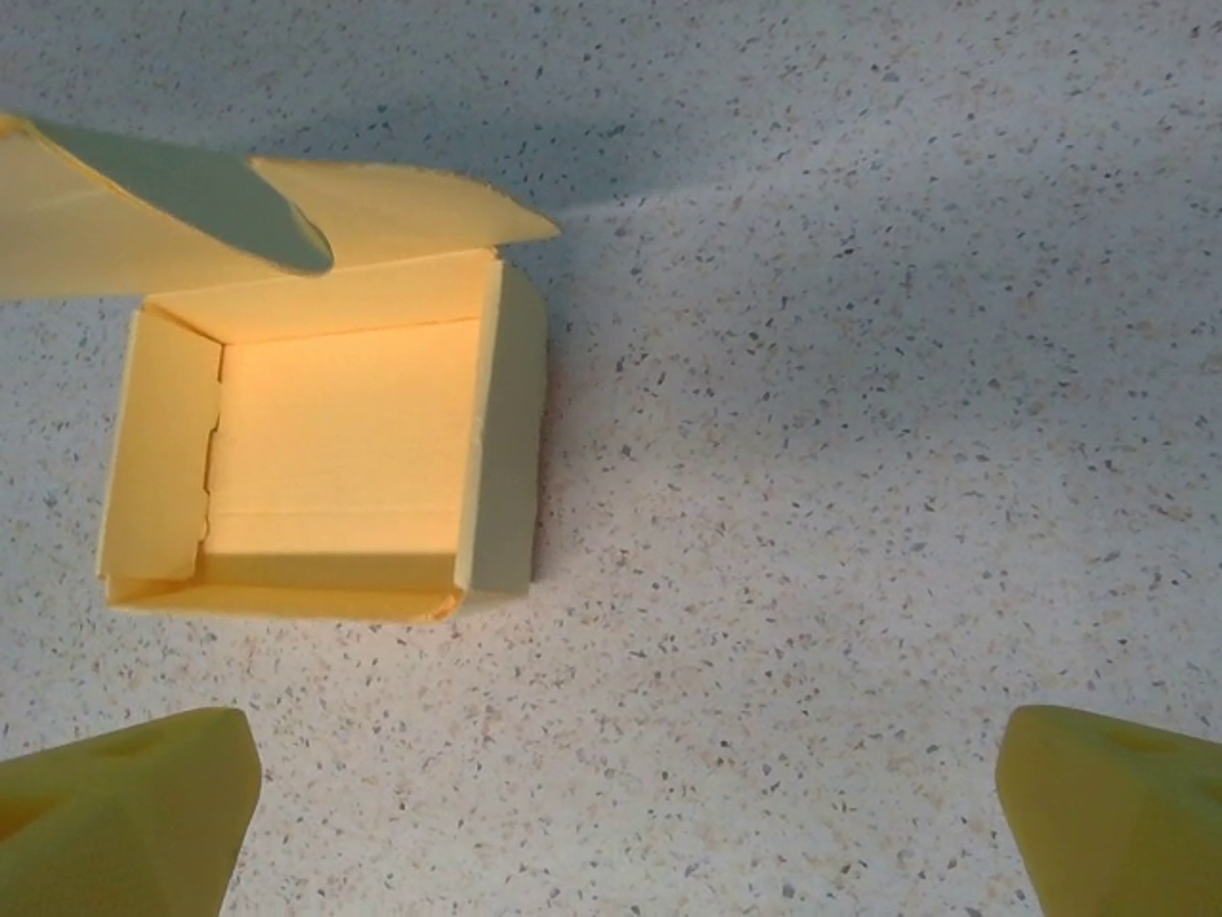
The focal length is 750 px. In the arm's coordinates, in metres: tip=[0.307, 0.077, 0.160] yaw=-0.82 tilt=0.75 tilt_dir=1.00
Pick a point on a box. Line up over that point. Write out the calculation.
Box: pixel (346, 440)
Where the gripper would land: (735, 697)
Error right in the image ~ -0.141 m
Error up in the image ~ 0.094 m
Image right, in the arm's axes = (cos(yaw), sin(yaw)) = (cos(-0.82), sin(-0.82)) = (0.682, -0.731)
Image up, in the arm's axes = (-sin(yaw), cos(yaw)) = (0.731, 0.682)
Move = error right * image right + error up * image up = -0.141 * (0.682, -0.731) + 0.094 * (0.731, 0.682) = (-0.027, 0.167) m
Target = tip + move = (0.307, 0.077) + (-0.027, 0.167) = (0.280, 0.244) m
Distance to move = sqrt((-0.027)**2 + 0.167**2) = 0.169 m
Lined up already (within 0.02 m)? 0.169 >= 0.02, so no
